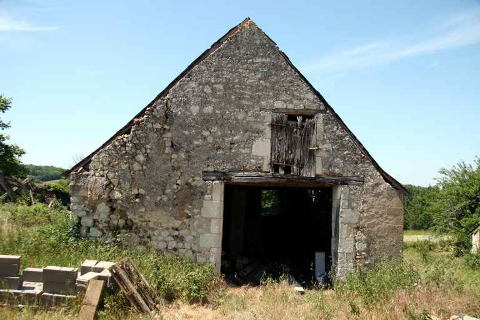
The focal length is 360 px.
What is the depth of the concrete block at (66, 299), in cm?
534.8
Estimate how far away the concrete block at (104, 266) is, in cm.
596.9
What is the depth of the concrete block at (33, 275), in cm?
572.7
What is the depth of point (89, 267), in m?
5.957
